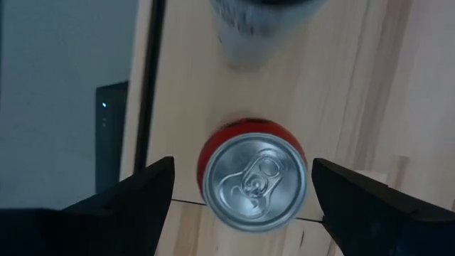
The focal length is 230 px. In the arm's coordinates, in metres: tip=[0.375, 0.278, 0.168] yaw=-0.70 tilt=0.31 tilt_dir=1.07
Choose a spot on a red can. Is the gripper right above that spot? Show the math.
Red can: pixel (257, 180)
Spot straight below the gripper: (250, 170)
Offset right in the picture ≈ 0.003 m
Offset up in the picture ≈ -0.005 m
Picture right, in the arm's axes = (cos(yaw), sin(yaw)) = (cos(-0.70), sin(-0.70)) = (0.765, -0.644)
Picture up, in the arm's axes = (-sin(yaw), cos(yaw)) = (0.644, 0.765)
Move = offset right × picture right + offset up × picture up = 0.003 × (0.765, -0.644) + (-0.005) × (0.644, 0.765) = (-0.001, -0.006) m
New position = tip + move = (0.375, 0.278) + (-0.001, -0.006) = (0.374, 0.272) m
Distance to move = √((-0.001)² + (-0.006)²) = 0.006 m
Lined up (within 0.02 m)? 0.006 < 0.02, so yes
